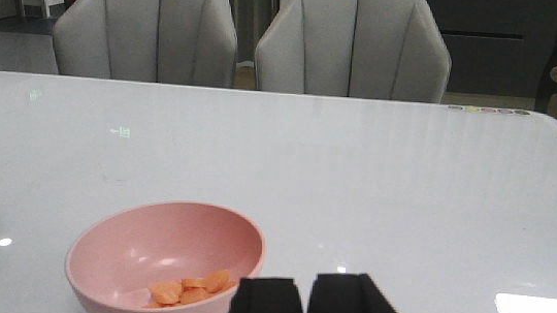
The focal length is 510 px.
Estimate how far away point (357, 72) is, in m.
1.336
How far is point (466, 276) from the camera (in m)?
0.448
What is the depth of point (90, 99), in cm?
83.1
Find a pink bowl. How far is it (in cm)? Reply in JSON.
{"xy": [143, 245], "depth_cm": 41.2}
